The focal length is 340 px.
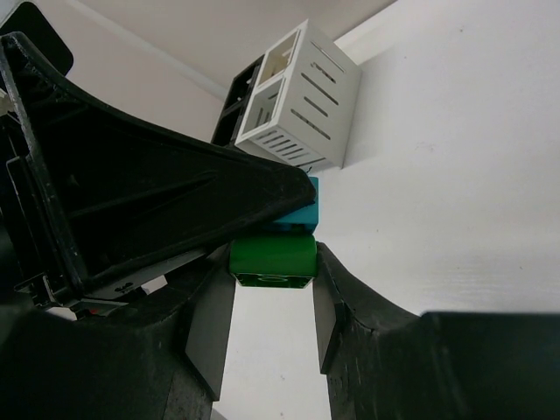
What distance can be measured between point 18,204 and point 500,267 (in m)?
0.33

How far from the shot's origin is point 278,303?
49.7cm

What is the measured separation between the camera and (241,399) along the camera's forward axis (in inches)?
18.76

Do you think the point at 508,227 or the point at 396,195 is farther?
the point at 396,195

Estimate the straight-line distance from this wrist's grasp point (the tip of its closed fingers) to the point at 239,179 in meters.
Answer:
0.04

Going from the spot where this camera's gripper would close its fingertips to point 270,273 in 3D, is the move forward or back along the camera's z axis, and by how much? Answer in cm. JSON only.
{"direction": "back", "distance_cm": 2.5}

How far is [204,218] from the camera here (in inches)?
4.51

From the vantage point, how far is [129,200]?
108mm

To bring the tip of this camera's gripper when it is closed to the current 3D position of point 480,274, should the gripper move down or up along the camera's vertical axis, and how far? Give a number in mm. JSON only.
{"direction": "down", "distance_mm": 40}

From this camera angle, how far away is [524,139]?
317mm

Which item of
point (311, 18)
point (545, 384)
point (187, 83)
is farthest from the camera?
point (187, 83)

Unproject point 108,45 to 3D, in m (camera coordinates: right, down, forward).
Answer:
(-0.411, -0.370, 0.777)

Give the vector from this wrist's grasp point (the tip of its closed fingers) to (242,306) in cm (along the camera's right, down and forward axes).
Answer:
(-6.8, 14.4, 41.7)

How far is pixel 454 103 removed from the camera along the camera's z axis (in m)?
0.40

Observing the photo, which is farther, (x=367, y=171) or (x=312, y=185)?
(x=367, y=171)

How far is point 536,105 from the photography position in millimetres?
321

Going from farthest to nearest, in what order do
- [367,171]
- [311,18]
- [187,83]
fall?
1. [187,83]
2. [311,18]
3. [367,171]

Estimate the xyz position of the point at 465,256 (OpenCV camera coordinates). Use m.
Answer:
(0.165, 0.046, 0.317)

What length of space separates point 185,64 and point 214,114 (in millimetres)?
143

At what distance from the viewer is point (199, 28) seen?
75.7 cm

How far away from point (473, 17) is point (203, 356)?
505mm

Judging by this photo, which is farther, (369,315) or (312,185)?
(312,185)

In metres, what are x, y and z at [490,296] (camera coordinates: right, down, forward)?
(0.171, 0.075, 0.286)

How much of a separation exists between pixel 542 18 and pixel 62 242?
0.46m

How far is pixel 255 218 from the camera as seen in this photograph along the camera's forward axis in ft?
0.38

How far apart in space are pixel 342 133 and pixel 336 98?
5.5 centimetres

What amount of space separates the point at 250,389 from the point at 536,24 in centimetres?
55.2
